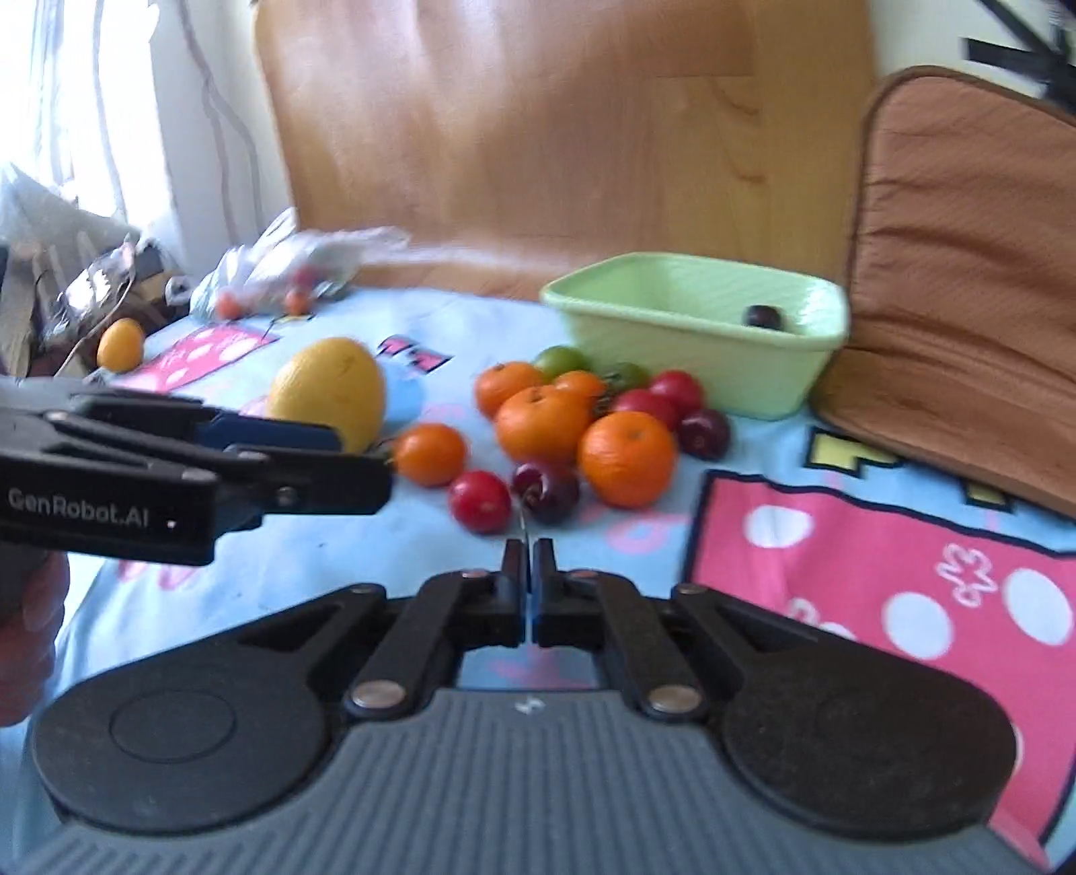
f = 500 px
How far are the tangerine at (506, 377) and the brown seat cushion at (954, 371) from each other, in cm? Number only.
30

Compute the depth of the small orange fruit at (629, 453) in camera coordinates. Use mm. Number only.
186

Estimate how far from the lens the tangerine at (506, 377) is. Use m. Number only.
0.25

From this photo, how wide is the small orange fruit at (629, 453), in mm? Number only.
37

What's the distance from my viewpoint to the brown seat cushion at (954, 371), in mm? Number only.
243

